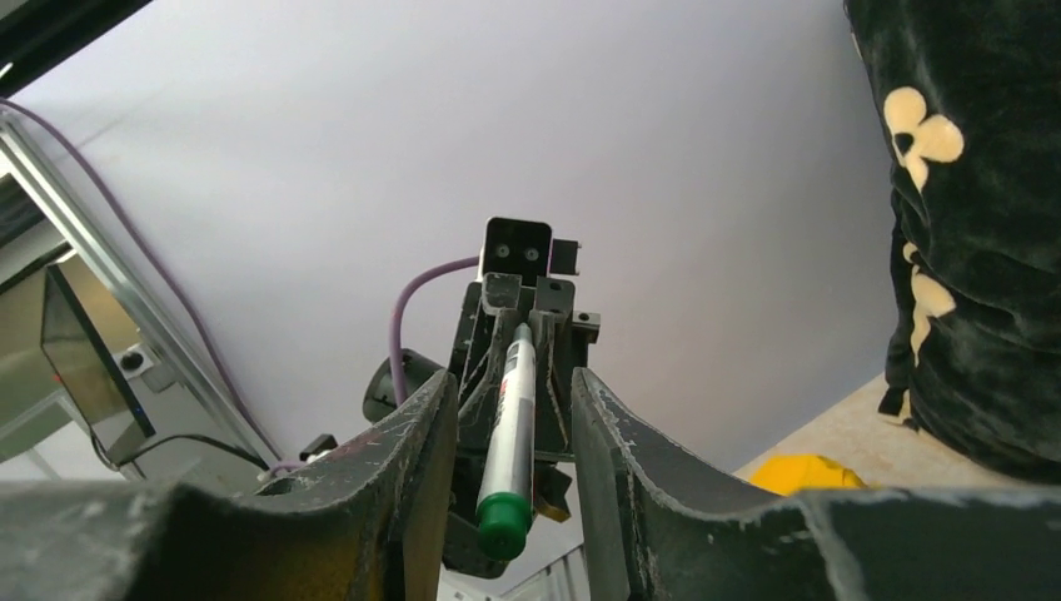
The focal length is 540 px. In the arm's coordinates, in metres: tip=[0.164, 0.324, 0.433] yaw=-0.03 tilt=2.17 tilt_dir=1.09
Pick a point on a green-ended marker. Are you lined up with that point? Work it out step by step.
Green-ended marker: pixel (502, 510)
Going straight down, the gripper lands at: (523, 389)
Offset right in the picture ~ -0.009 m
Offset up in the picture ~ -0.049 m
Picture right, in the arm's axes = (cos(yaw), sin(yaw)) = (cos(-0.03), sin(-0.03)) = (1.000, -0.030)
Picture up, in the arm's axes = (-sin(yaw), cos(yaw)) = (0.030, 1.000)
Move = offset right * picture right + offset up * picture up = -0.009 * (1.000, -0.030) + (-0.049) * (0.030, 1.000) = (-0.010, -0.049) m
New position = tip + move = (0.164, 0.324) + (-0.010, -0.049) = (0.154, 0.275) m
Length of the move = sqrt((-0.010)**2 + (-0.049)**2) = 0.050 m
Lined up (within 0.02 m)? 0.050 >= 0.02, so no
